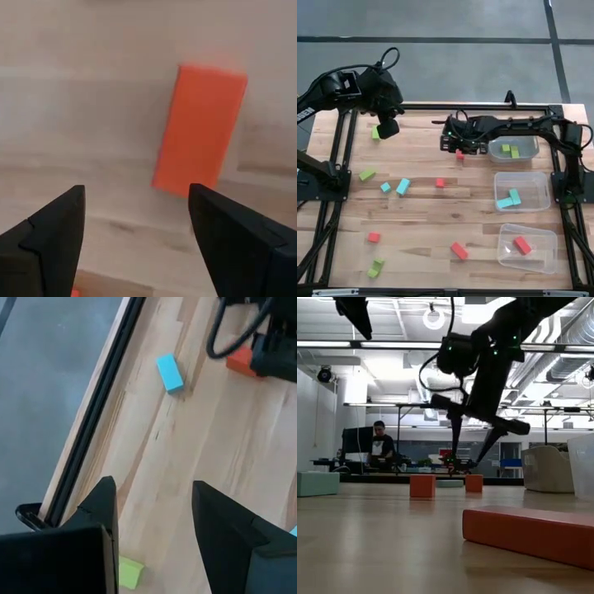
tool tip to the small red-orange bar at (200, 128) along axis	2.6 cm
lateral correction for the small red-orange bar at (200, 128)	3.0 cm right
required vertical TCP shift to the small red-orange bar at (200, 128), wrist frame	2.0 cm up
